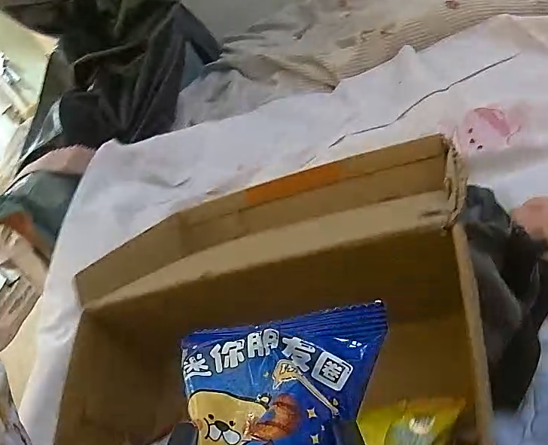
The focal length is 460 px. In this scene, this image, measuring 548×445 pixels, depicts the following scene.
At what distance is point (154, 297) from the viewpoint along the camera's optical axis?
1.019 ft

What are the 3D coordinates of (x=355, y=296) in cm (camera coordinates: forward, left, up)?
(29.4, -5.3, -4.7)

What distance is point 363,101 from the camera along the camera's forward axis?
2.446 feet

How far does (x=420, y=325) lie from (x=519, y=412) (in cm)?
9.3

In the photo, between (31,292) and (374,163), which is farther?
(31,292)

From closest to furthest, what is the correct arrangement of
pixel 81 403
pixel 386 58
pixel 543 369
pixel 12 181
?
1. pixel 543 369
2. pixel 81 403
3. pixel 12 181
4. pixel 386 58

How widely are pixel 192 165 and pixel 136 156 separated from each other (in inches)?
3.50

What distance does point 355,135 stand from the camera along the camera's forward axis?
0.622 meters

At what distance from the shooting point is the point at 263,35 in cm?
127.1

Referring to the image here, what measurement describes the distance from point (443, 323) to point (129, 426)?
25.8cm

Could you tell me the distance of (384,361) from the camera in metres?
0.306

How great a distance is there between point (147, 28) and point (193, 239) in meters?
0.563

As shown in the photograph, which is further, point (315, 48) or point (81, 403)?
point (315, 48)

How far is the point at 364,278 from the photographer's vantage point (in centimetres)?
27.7

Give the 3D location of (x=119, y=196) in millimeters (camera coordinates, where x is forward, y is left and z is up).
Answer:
(650, 223, 44)

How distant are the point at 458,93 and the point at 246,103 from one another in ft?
1.484

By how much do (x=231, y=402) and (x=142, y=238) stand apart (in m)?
0.341

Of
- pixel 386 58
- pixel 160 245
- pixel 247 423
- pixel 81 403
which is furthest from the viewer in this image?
pixel 386 58

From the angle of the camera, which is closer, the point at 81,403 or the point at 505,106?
the point at 81,403

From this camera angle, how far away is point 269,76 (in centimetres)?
96.0

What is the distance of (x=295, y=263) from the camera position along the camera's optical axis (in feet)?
0.887

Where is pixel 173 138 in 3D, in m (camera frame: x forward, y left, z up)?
(0.733, 0.160, 0.139)

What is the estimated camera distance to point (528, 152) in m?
0.422
